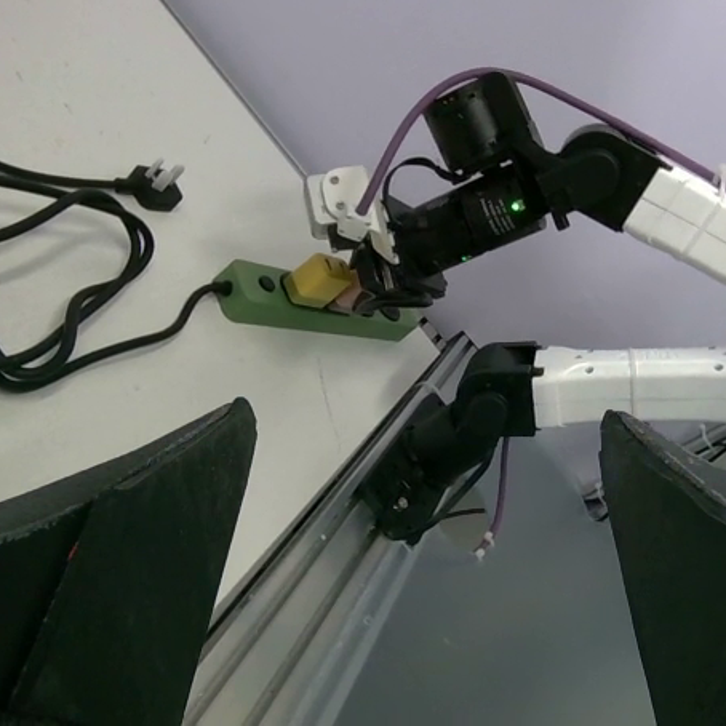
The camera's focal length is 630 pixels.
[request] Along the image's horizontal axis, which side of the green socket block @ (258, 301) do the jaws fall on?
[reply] right
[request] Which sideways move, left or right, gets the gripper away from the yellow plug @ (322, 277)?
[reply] right
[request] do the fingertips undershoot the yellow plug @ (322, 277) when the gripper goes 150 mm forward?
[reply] yes
